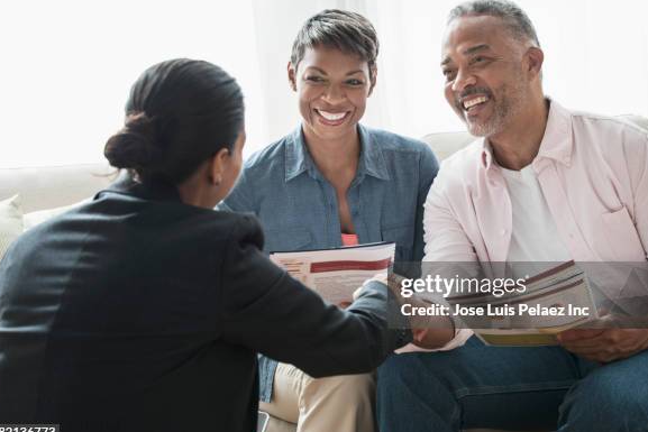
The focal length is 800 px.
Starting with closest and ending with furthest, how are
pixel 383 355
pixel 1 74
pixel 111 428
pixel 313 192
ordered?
1. pixel 111 428
2. pixel 383 355
3. pixel 313 192
4. pixel 1 74

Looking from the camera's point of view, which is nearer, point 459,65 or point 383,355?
point 383,355

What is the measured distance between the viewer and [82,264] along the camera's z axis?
1049 mm

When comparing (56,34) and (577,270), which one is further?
(56,34)

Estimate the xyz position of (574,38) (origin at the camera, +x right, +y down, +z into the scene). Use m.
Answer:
(1.01, -0.71, 3.23)

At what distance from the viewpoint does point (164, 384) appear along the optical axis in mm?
1042

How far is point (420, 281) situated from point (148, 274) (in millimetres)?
890

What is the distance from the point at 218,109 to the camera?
1123mm

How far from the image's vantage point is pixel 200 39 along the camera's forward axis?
3070mm

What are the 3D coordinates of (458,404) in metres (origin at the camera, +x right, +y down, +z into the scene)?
(0.27, 0.38, 1.60)

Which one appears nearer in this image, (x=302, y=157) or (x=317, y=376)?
(x=317, y=376)

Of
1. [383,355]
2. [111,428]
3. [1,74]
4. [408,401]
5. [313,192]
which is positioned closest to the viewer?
[111,428]

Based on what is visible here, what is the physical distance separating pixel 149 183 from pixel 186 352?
0.80 ft

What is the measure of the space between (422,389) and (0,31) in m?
2.11

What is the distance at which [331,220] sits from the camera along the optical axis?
6.62ft

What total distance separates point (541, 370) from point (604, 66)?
6.56 feet

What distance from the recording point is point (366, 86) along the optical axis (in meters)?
2.02

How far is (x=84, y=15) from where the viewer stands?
2938mm

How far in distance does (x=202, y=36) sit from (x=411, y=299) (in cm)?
186

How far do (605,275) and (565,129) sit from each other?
339 millimetres

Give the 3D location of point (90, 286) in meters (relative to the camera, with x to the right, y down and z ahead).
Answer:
(-0.30, 0.09, 1.04)

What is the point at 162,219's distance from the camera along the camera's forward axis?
1070 mm

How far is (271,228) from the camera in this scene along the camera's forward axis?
203 centimetres
